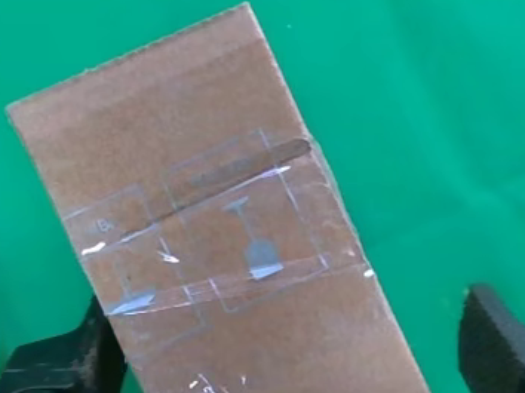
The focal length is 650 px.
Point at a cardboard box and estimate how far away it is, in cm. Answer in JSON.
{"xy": [169, 143], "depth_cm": 14.2}
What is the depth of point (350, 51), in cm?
37.4
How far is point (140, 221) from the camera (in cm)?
14.2
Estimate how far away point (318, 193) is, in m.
0.141
